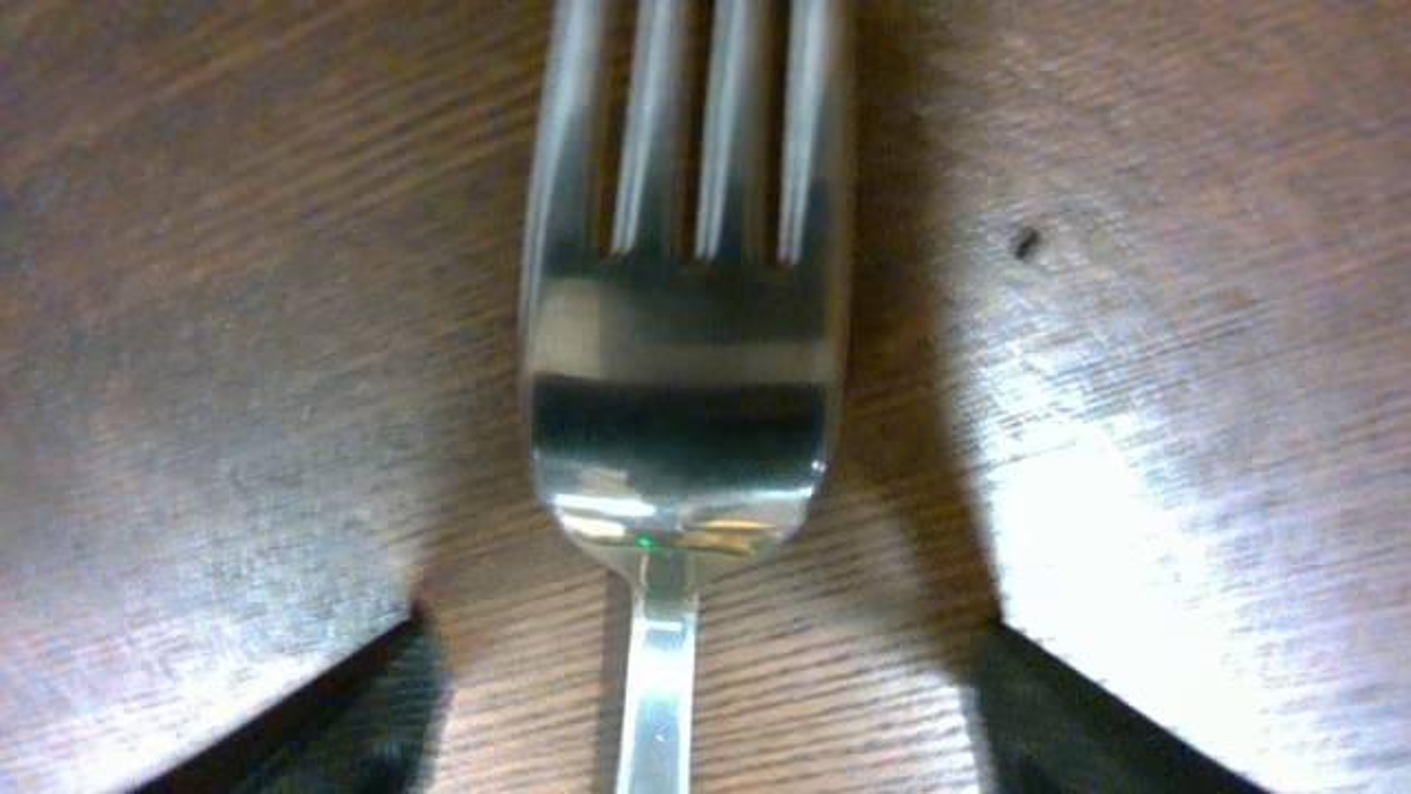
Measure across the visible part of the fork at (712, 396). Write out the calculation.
Physical span ~ 2.8 cm
Endpoints: (522, 390), (838, 400)
Span in the image = sqrt((838 - 522)**2 + (400 - 390)**2) = 316 px
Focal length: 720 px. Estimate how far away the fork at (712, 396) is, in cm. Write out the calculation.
Distance from the camera = focal length * physical span / span in the image = 720 * 2.8 / 316 = 6.4 cm
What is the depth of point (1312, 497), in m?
0.08
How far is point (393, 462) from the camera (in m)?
0.08
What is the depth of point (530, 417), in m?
0.06
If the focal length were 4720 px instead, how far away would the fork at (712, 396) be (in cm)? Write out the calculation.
Distance from the camera = focal length * physical span / span in the image = 4720 * 2.8 / 316 = 41.8 cm
